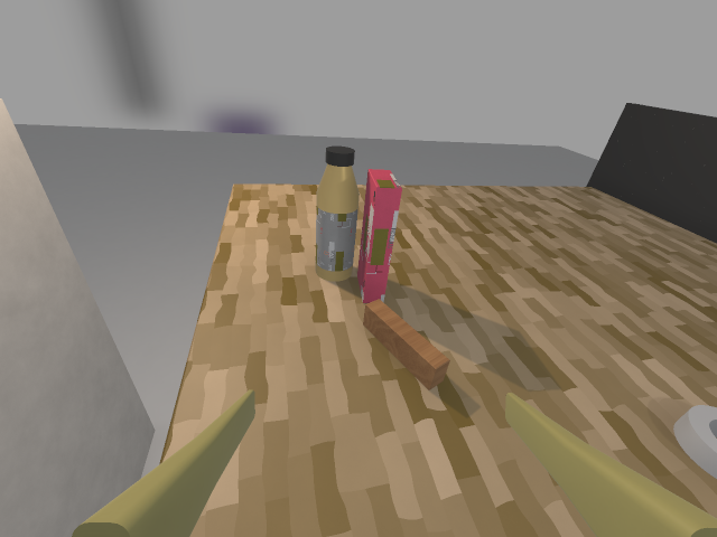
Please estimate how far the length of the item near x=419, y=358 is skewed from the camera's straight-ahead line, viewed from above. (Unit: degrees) 40
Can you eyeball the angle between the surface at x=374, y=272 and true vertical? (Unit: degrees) 0
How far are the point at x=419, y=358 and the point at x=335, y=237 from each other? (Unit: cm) 16.2
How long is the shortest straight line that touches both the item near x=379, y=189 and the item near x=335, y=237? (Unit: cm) 0.8
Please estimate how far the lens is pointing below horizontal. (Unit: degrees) 33
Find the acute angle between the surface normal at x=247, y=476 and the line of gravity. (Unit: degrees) 0
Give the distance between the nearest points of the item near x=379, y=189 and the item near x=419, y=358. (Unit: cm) 2.6
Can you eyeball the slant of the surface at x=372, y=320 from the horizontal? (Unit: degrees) 89
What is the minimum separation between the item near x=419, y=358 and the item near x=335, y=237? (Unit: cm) 7.7
